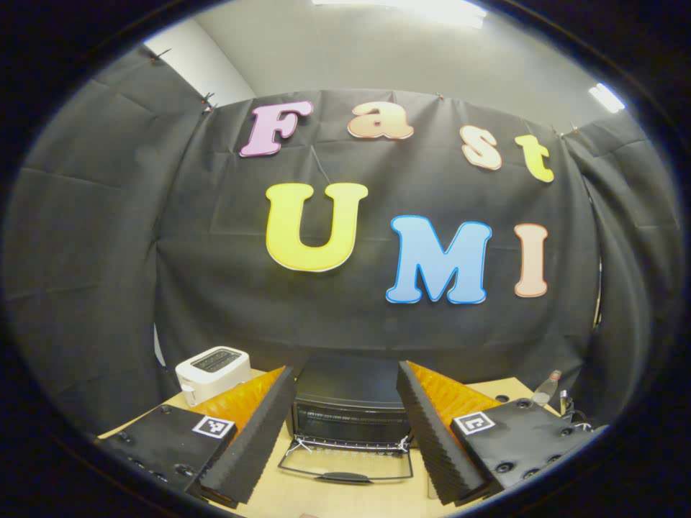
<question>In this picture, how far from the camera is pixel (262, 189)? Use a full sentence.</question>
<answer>From the lens, pixel (262, 189) is about 75 cm away.</answer>
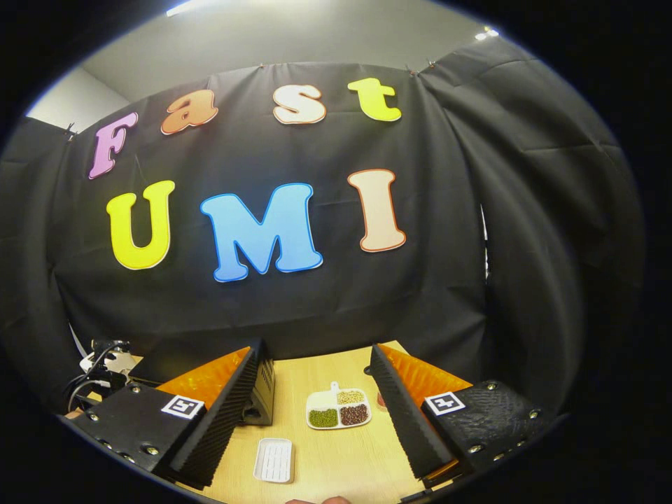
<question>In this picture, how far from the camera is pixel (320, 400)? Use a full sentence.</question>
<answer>From the lens, pixel (320, 400) is about 45 cm away.</answer>
